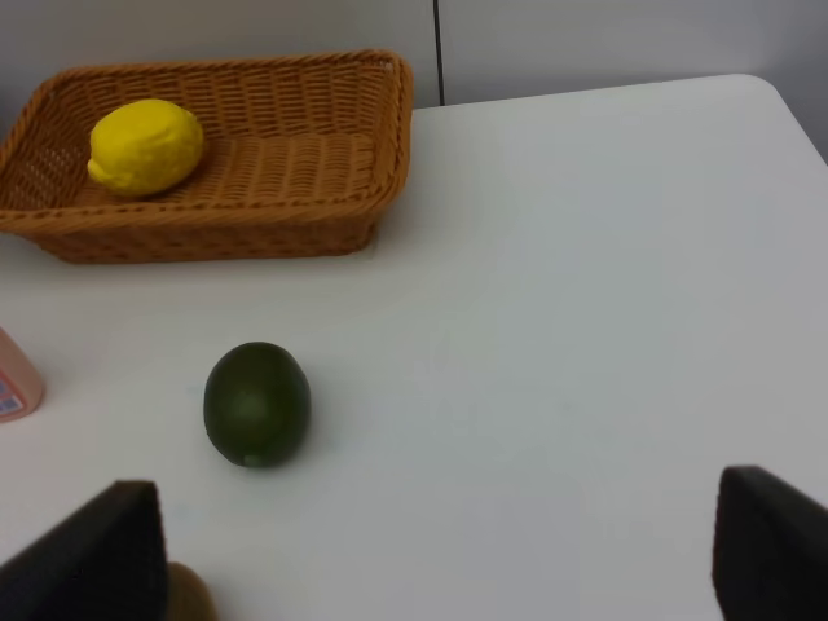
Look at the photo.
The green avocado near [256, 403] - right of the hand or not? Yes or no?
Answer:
no
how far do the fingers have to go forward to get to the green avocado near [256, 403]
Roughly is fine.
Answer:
0.26 meters.
